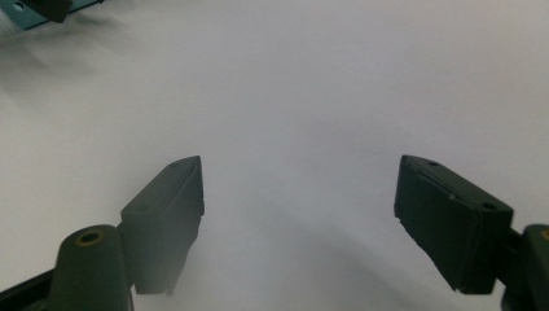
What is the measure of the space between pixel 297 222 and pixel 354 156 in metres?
0.053

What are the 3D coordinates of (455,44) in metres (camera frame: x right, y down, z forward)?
(0.145, -0.088, 0.223)

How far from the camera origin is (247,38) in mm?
259

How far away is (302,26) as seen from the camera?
0.263m

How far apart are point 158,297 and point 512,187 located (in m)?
0.181

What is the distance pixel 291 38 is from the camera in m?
0.252

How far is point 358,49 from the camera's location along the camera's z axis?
0.759 feet

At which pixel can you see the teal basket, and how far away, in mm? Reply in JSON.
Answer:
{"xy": [26, 20], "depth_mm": 312}

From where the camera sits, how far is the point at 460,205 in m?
0.068

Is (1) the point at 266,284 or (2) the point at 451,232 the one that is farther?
(1) the point at 266,284

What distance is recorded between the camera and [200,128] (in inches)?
7.51

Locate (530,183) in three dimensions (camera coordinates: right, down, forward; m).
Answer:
(0.132, 0.015, 0.144)

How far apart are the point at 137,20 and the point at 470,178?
0.340 meters

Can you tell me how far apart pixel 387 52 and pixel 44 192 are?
259mm

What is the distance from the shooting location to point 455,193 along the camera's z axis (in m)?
0.071

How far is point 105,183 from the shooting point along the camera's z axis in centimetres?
16.9

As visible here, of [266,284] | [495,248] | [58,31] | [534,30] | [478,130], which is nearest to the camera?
[495,248]

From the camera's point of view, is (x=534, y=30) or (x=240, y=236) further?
(x=534, y=30)
